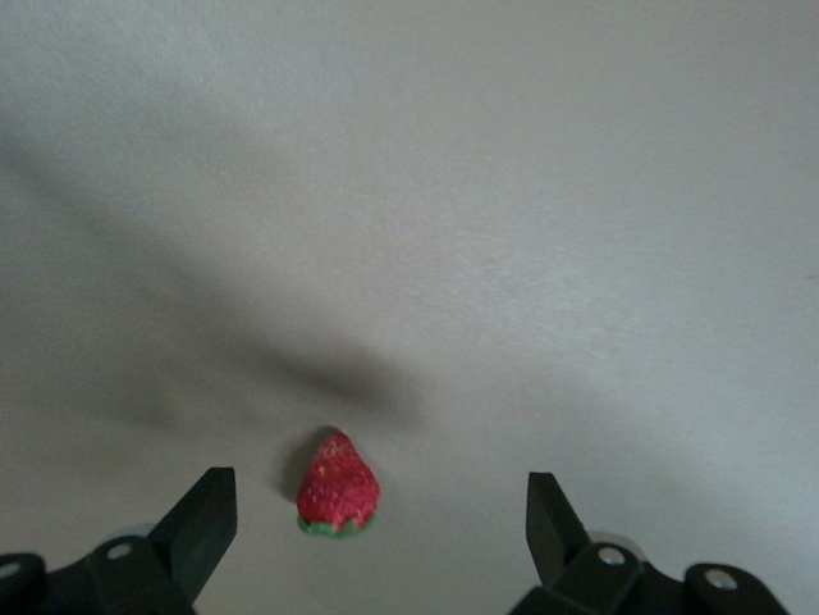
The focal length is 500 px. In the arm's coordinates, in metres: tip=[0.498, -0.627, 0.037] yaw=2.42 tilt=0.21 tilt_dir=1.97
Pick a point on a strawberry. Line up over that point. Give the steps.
Strawberry: pixel (339, 490)
Going straight down, the gripper lands at: (379, 488)
Gap right in the picture ≈ -0.014 m
Gap up in the picture ≈ 0.005 m
Picture right, in the arm's axes = (cos(yaw), sin(yaw)) = (cos(2.42), sin(2.42)) = (-0.751, 0.661)
Picture up, in the arm's axes = (-sin(yaw), cos(yaw)) = (-0.661, -0.751)
Move = gap right × picture right + gap up × picture up = -0.014 × (-0.751, 0.661) + 0.005 × (-0.661, -0.751) = (0.007, -0.013) m
Goal = tip + move = (0.498, -0.627) + (0.007, -0.013) = (0.505, -0.640) m
Distance to move = √(0.007² + (-0.013)²) = 0.015 m
Lined up already (within 0.02 m)? 0.015 < 0.02, so yes
